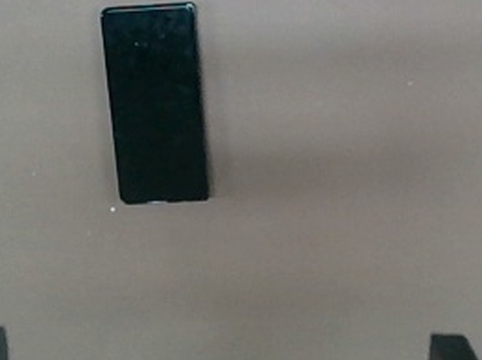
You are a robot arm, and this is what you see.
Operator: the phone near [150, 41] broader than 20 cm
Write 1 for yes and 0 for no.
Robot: 0
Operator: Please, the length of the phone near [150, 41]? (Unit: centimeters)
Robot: 15.6
